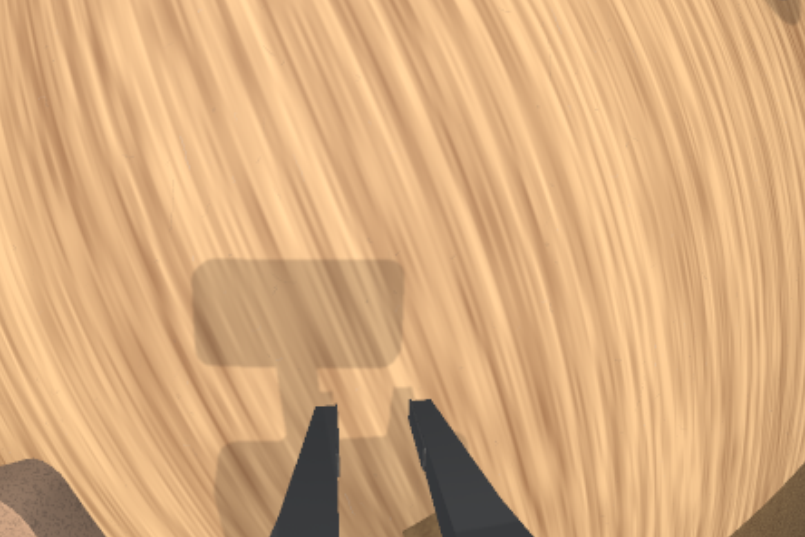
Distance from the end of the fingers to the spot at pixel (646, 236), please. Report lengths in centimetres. About 14.1 centimeters from the spot at pixel (646, 236).
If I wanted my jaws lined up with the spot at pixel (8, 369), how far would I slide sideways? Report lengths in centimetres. It's 16.7 centimeters left.
